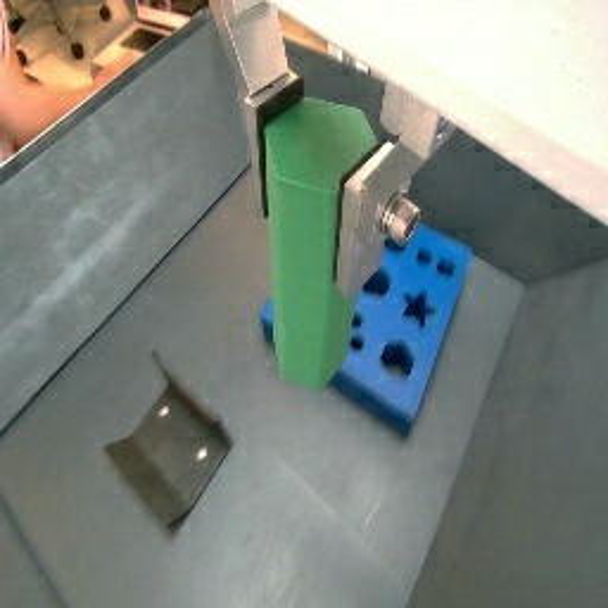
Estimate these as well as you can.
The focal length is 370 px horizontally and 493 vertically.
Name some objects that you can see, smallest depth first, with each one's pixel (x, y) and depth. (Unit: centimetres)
1. black metal bracket: [181, 442]; 49.5 cm
2. blue shape sorter board: [402, 314]; 51.1 cm

